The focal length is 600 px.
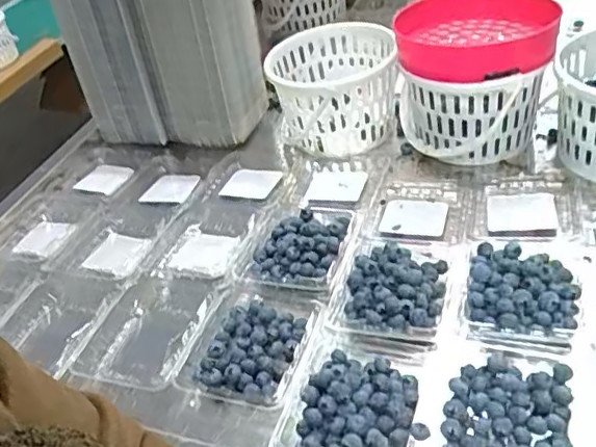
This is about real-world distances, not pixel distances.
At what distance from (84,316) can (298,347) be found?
0.27 metres

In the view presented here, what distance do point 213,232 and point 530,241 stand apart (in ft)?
1.16

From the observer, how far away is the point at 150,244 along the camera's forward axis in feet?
2.32

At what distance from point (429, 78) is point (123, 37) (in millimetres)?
399

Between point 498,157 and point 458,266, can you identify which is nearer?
point 458,266

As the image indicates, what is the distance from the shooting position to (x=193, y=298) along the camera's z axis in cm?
64.6

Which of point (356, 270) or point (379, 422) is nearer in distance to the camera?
point (379, 422)

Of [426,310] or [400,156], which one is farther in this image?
[400,156]

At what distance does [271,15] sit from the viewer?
1066 mm

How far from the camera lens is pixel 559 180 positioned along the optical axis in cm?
67.4

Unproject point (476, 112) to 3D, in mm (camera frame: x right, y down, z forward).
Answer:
(200, -124, 671)

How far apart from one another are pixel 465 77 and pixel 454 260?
0.684 ft

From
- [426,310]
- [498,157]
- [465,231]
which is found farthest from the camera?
[498,157]

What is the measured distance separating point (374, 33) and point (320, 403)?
51.8cm

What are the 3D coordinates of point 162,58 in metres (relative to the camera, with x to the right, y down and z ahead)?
(-0.177, -0.216, 0.785)

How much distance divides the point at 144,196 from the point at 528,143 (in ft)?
1.61

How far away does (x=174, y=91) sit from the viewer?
810 millimetres

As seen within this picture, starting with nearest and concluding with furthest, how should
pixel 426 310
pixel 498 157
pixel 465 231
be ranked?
1. pixel 426 310
2. pixel 465 231
3. pixel 498 157

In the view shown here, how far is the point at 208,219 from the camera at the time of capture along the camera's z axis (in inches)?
28.74

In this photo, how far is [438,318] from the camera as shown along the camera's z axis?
54.8cm

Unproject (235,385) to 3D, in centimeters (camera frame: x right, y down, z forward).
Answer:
(-5.5, 14.3, 53.0)

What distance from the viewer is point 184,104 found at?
815 millimetres

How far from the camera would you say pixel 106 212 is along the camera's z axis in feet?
2.52
